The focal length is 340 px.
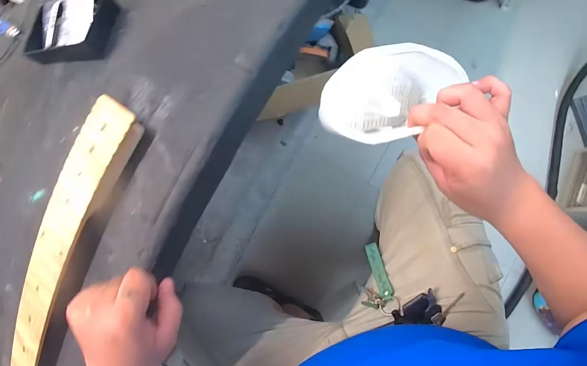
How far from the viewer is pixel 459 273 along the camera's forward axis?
43.6 cm

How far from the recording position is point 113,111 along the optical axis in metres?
0.284

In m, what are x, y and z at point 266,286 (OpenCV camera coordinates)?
(-0.082, 0.308, 0.961)

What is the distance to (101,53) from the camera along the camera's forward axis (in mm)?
328

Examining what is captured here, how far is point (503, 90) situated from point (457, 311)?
1.087 feet

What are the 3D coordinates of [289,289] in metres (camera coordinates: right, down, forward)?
(-0.015, 0.334, 1.014)

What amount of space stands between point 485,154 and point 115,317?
0.343 metres

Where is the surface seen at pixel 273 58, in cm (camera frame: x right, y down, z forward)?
(-2.1, -12.6, 32.3)

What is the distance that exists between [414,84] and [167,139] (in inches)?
10.93

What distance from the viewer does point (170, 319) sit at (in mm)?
284

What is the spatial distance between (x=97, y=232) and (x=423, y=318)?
43.5cm

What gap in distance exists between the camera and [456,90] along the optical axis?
0.266 m

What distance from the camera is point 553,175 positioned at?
3.136 feet

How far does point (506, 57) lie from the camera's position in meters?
1.086

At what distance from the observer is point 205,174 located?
0.322 metres

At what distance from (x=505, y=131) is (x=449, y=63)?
8.3 centimetres

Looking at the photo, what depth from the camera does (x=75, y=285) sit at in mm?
295
